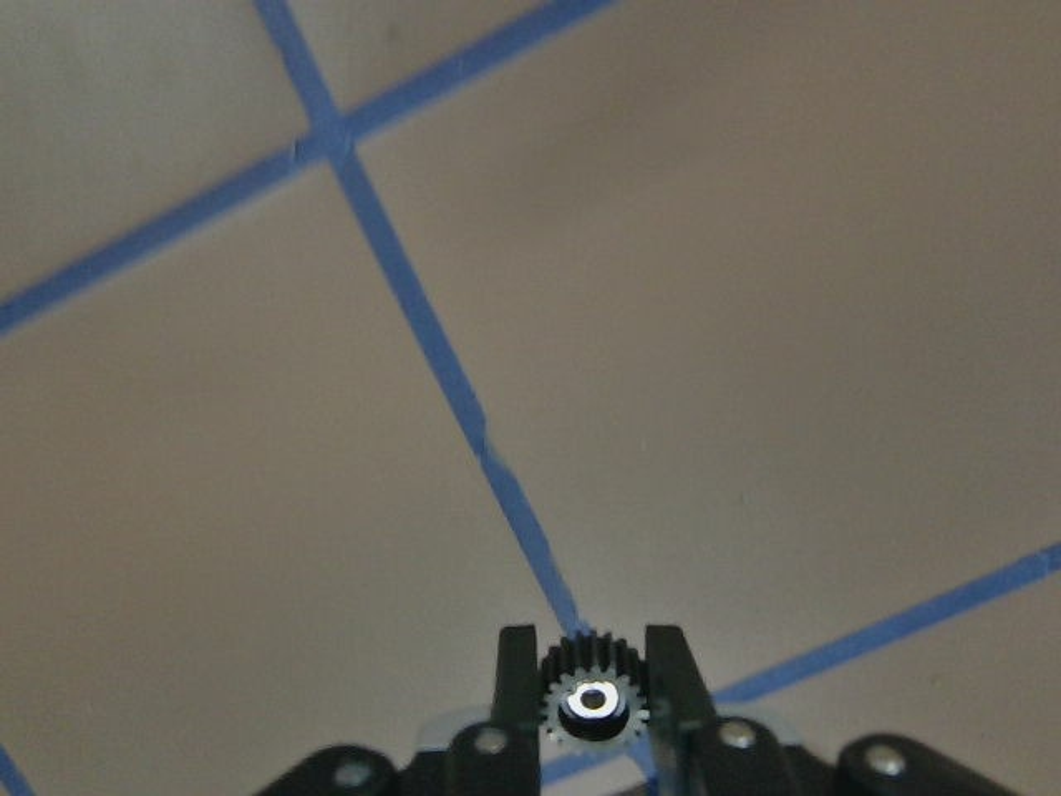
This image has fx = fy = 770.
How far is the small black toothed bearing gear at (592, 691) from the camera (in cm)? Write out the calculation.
Real span ≈ 2.2 cm
Opposite edges: (587, 634), (599, 751)
Span in the image = √((599 − 587)² + (751 − 634)²) = 118 px
Depth = focal length × real span / span in the image = 770 × 2.2 / 118 = 14.4 cm
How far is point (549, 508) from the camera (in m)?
0.278
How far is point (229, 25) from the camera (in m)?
0.250
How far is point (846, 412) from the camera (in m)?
0.266
